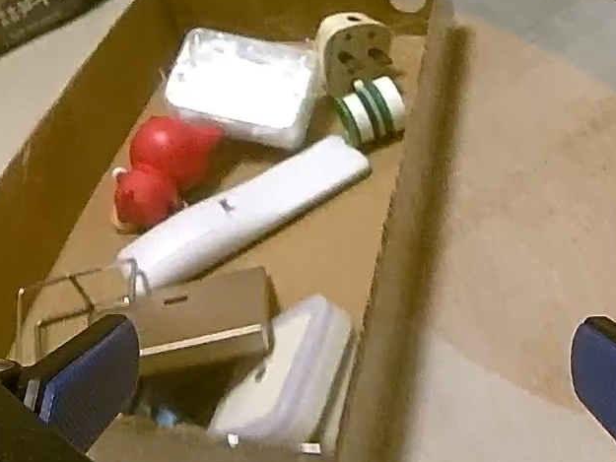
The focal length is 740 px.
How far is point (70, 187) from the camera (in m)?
0.415
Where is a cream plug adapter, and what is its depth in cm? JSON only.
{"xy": [355, 49], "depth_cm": 43.7}
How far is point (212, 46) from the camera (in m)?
0.431
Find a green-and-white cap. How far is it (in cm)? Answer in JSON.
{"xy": [374, 108], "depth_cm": 40.6}
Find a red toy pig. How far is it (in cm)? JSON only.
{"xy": [160, 169], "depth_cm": 39.7}
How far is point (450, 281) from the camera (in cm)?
34.3
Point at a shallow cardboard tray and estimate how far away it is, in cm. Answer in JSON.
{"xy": [12, 182], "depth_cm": 36.6}
